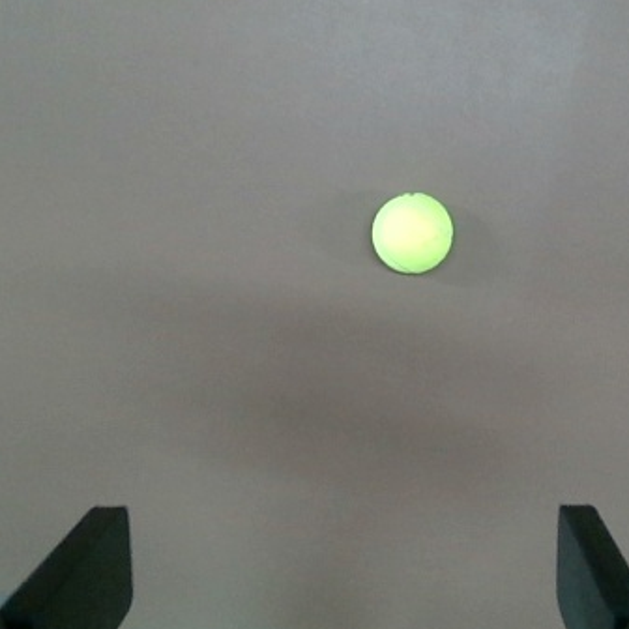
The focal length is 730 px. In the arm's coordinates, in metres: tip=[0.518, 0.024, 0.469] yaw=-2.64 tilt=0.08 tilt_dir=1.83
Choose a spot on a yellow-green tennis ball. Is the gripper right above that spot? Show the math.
Yellow-green tennis ball: pixel (414, 227)
Where the gripper would land: (390, 236)
Error right in the picture ≈ 0.019 m
Error up in the picture ≈ 0.008 m
Picture right, in the arm's axes = (cos(yaw), sin(yaw)) = (cos(-2.64), sin(-2.64)) = (-0.877, -0.481)
Picture up, in the arm's axes = (-sin(yaw), cos(yaw)) = (0.481, -0.877)
Move = error right × picture right + error up × picture up = 0.019 × (-0.877, -0.481) + 0.008 × (0.481, -0.877) = (-0.013, -0.016) m
Goal = tip + move = (0.518, 0.024) + (-0.013, -0.016) = (0.505, 0.008) m
Length of the move = √((-0.013)² + (-0.016)²) = 0.021 m
Lined up (within 0.02 m)? 0.021 ≥ 0.02, so no
